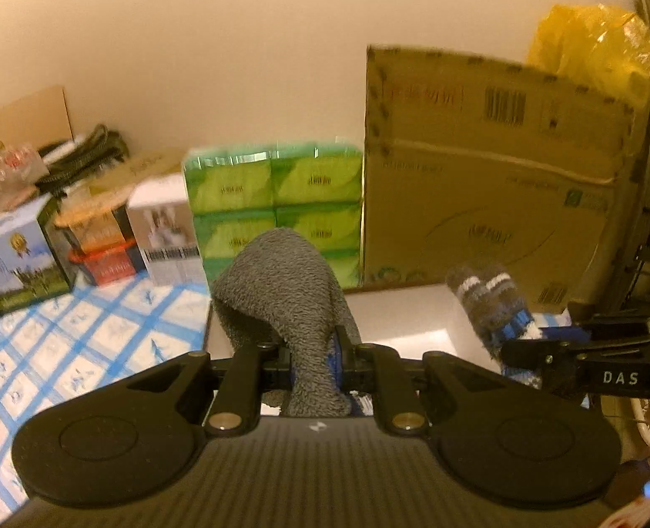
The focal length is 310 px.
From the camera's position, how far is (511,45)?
0.59 m

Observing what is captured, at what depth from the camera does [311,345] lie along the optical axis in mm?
130

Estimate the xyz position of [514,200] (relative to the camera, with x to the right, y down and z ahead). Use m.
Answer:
(0.266, -0.087, 0.374)

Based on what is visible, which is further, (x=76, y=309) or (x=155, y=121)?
(x=155, y=121)

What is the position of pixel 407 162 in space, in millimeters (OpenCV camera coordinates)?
(111, -136, 395)

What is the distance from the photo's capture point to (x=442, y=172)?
0.39 m

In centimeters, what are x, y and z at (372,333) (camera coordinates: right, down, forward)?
(7.0, 10.1, 44.7)

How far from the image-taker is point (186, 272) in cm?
54.6

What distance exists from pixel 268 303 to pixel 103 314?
0.54m

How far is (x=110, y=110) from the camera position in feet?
3.38

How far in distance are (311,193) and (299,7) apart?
696mm

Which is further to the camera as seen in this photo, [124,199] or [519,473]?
[124,199]

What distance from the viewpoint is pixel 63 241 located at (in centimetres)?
48.4

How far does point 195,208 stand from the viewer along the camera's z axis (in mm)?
445

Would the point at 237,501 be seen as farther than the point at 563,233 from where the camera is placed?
No

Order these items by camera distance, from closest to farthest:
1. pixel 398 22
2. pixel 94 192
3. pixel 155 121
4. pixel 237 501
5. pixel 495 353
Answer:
pixel 237 501 → pixel 495 353 → pixel 398 22 → pixel 94 192 → pixel 155 121

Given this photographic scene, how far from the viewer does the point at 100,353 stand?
1.381ft

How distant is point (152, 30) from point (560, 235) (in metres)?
1.37

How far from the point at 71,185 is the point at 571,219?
1.39 metres

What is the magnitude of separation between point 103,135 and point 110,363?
1115 millimetres

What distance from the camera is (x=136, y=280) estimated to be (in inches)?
22.60

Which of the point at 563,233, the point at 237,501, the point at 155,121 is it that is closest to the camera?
the point at 237,501

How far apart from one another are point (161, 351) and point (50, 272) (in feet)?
1.18
